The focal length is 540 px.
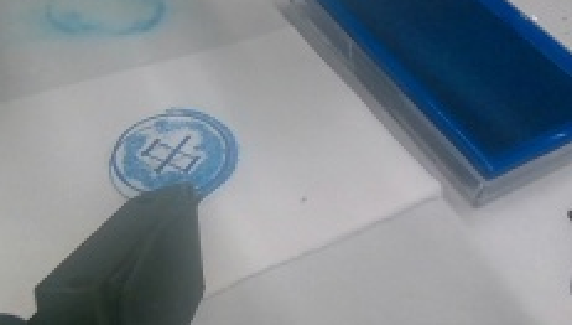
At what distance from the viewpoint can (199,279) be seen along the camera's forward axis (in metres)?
0.10

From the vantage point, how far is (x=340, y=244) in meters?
0.17

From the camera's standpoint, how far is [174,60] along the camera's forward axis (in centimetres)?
22.7

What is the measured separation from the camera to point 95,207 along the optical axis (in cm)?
17.6

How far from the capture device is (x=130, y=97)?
0.691 ft

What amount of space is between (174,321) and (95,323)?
0.02 meters

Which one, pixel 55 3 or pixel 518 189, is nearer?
pixel 518 189

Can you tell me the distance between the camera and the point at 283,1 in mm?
261

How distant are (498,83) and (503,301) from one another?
0.09 m

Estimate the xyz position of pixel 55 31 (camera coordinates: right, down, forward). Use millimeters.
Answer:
(-93, -53, 234)

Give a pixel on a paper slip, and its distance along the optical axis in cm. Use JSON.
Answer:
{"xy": [70, 194], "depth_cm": 17.9}

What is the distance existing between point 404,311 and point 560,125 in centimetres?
9.9

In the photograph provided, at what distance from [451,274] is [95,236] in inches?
4.74

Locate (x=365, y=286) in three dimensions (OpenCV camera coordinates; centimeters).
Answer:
(2.4, 3.8, 16.1)

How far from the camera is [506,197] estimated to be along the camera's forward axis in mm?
189

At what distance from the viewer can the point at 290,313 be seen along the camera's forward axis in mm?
154

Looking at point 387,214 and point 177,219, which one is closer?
point 177,219

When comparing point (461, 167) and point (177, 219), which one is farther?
point (461, 167)
